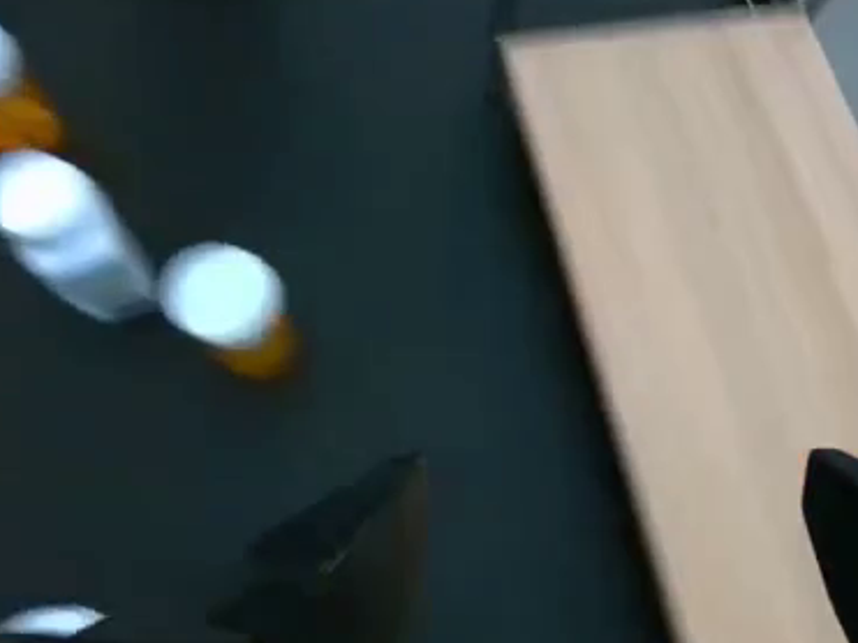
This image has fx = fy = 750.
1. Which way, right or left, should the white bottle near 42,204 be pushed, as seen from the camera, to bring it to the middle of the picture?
Right
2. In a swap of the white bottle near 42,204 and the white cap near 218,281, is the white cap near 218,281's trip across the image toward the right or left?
Left
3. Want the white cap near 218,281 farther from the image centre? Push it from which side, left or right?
Right
